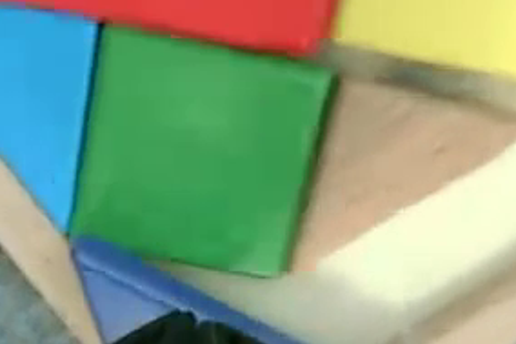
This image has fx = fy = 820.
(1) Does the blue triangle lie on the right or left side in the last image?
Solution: Left
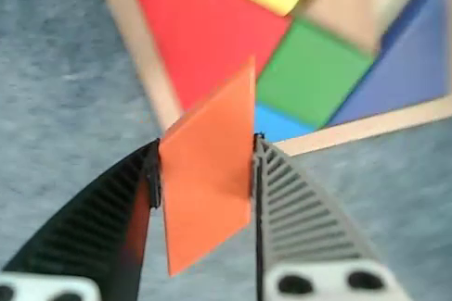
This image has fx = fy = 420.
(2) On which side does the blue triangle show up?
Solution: Right
